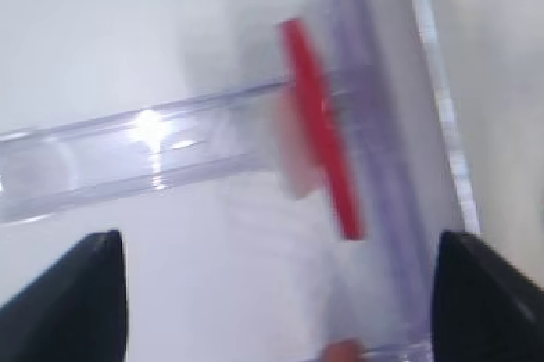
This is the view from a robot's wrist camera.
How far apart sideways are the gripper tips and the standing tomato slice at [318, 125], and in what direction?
Just about 1.5 cm right.
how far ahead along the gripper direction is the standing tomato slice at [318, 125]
10.7 cm forward.
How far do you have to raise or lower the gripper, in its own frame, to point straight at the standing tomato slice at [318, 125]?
It's 2.1 cm down.
